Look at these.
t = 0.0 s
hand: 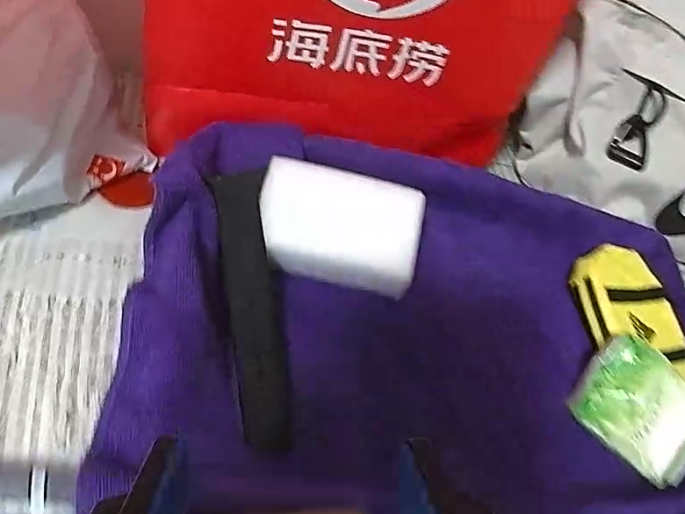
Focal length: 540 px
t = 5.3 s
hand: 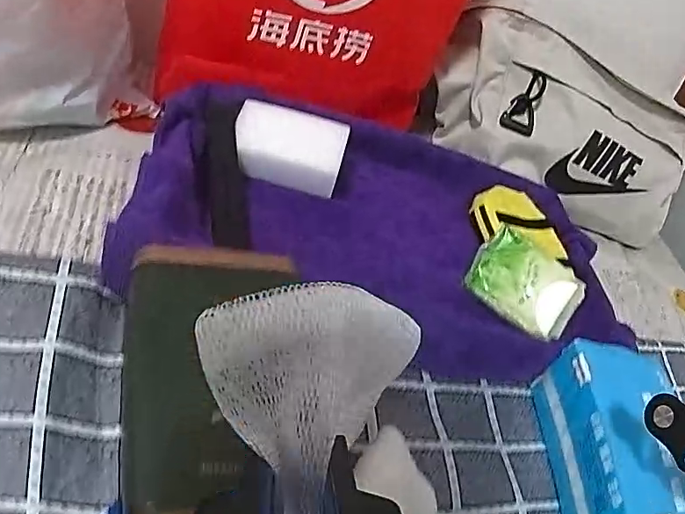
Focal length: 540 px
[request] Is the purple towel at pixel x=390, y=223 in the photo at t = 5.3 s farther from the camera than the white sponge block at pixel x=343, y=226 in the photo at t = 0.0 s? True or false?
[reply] true
